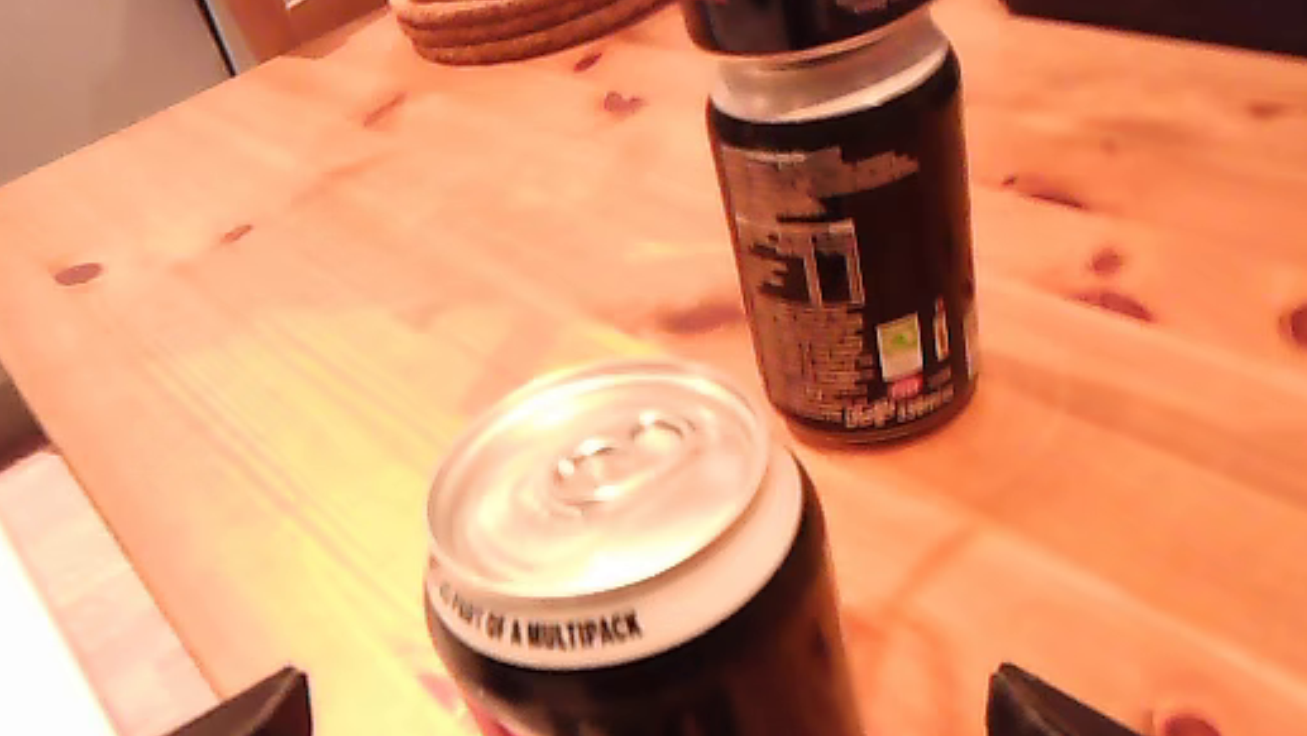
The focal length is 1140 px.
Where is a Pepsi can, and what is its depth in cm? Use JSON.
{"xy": [633, 608], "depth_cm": 15.2}
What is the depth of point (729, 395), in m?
0.177
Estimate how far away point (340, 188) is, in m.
0.592
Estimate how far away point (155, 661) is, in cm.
34.5
